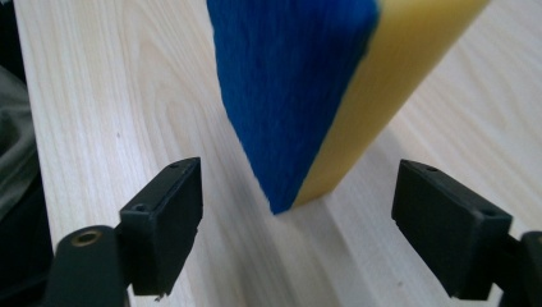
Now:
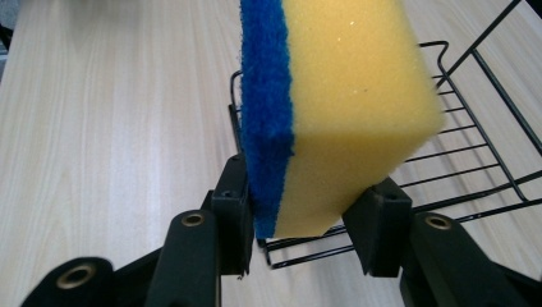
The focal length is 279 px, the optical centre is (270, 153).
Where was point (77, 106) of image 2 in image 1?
out of view
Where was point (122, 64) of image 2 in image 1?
out of view
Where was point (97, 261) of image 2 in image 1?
on the gripper
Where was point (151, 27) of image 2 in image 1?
out of view
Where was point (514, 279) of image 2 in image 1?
on the gripper
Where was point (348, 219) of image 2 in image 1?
on the gripper
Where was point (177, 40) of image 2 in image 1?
out of view
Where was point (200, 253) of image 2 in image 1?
on the gripper
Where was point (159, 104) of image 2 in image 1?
out of view
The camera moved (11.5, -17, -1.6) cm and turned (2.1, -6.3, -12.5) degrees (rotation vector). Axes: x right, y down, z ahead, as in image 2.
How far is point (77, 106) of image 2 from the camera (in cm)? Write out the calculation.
Match in image 1: out of view, so can't triangulate
Depth ≈ 26.5 cm
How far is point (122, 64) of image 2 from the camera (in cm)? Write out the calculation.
Match in image 1: out of view, so can't triangulate
Depth ≈ 28.8 cm
